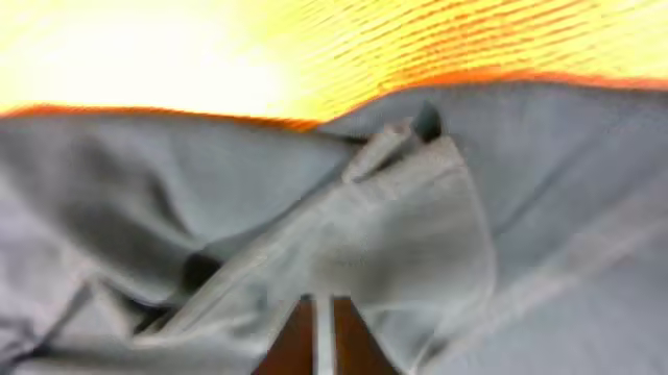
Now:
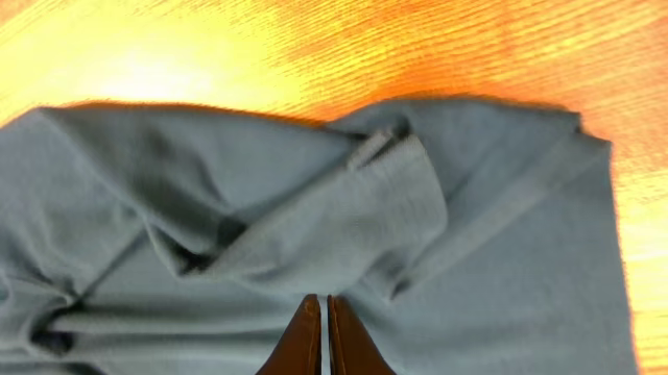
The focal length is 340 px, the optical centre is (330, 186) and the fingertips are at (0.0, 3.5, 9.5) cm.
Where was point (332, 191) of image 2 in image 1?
[322, 214]
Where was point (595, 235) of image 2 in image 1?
out of view
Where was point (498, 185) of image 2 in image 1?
[584, 212]
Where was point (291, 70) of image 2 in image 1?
[264, 53]
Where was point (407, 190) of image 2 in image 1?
[434, 218]
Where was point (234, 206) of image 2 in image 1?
[204, 239]
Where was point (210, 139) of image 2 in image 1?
[167, 150]
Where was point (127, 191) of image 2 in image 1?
[55, 226]
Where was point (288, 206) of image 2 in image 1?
[268, 237]
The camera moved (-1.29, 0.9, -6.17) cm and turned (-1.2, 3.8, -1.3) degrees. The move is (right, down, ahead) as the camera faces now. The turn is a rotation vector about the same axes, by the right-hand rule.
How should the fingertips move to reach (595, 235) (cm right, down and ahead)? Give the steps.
Same point in image 1: out of view, so can't triangulate
Depth ≈ 19.3 cm
Right of the camera ≈ 15.2 cm
Down from the camera ≈ 2.9 cm
Offset = (right, down, depth) - fingertips = (15.2, 2.9, 19.3) - (0.0, 3.5, 9.5) = (15.2, -0.6, 9.8) cm
If I closed now, would that point be between the fingertips? no
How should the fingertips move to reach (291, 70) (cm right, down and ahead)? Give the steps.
Same point in image 1: (264, 53)
Lens distortion: small
Corrected for the turn = (264, 53) rotated by (1.2, -3.8, 1.3) degrees = (243, 41)
Parallax in x = 243 - 291 = -48 px
Pixels from centre = 243 - 330 = -87 px
Depth = (focal length · move right - pixels from centre · move ahead) / parallax = (340 · (-1.29) - (-87) · (-6.17)) / (-48) = (-438.6 - 536.79) / (-48) = -975.39 / (-48) = 20.3 cm
Right of the camera = (x - centre x) · depth / focal length = (291 - 330) · 20.3 / 340 = -2.3 cm
Down from the camera = (y - centre y) · depth / focal length = (70 - 186) · 20.3 / 340 = -6.9 cm
Offset = (right, down, depth) - fingertips = (-2.3, -6.9, 20.3) - (0.0, 3.5, 9.5) = (-2.3, -10.4, 10.8) cm
If I closed now, would that point be between the fingertips? no
